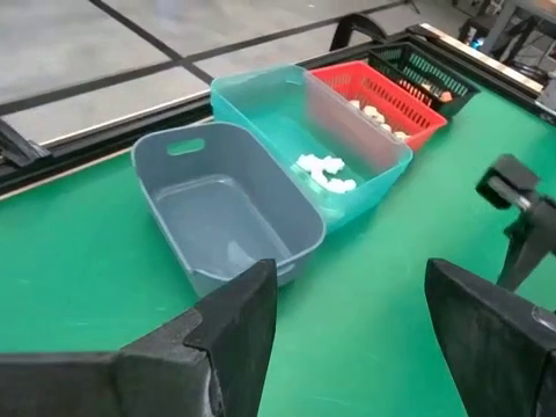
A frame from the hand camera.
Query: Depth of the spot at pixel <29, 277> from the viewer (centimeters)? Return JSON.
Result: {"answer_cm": 27.7}
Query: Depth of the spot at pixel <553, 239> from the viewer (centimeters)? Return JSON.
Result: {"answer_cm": 23.8}
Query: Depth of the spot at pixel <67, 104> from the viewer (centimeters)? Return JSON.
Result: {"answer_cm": 173.1}
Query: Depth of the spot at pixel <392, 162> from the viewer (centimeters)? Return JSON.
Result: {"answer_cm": 38.7}
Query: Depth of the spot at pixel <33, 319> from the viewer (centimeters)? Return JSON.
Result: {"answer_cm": 25.8}
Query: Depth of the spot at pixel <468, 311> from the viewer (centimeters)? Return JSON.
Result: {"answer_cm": 7.7}
